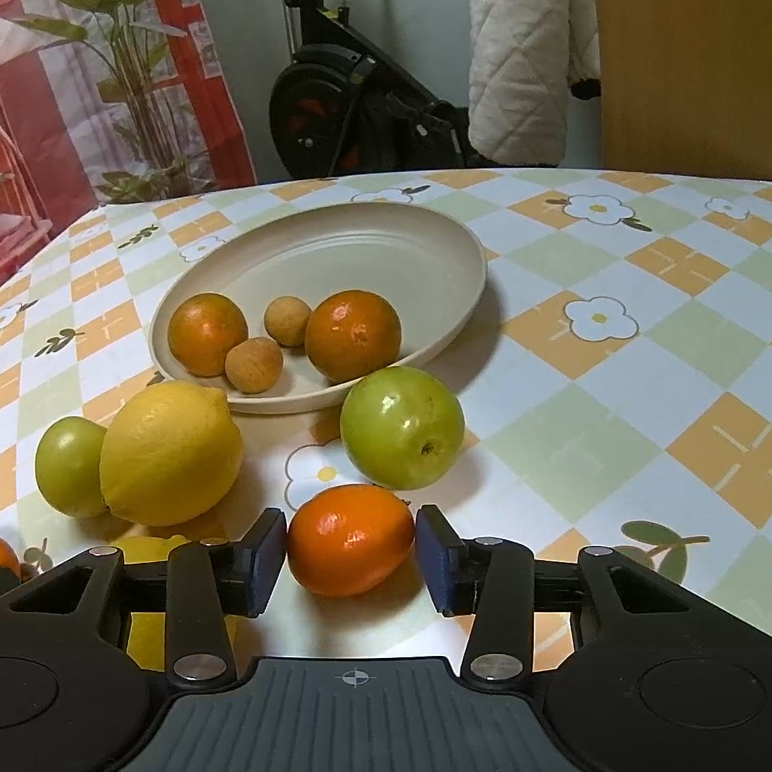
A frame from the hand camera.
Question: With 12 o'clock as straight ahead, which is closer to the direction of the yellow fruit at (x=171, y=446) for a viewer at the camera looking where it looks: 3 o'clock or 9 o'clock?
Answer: 9 o'clock

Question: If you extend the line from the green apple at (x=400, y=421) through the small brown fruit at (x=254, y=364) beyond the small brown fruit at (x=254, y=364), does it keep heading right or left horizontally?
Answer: left

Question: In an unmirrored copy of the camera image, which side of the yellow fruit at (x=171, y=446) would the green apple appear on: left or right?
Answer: right

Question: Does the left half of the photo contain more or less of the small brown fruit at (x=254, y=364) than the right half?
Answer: more

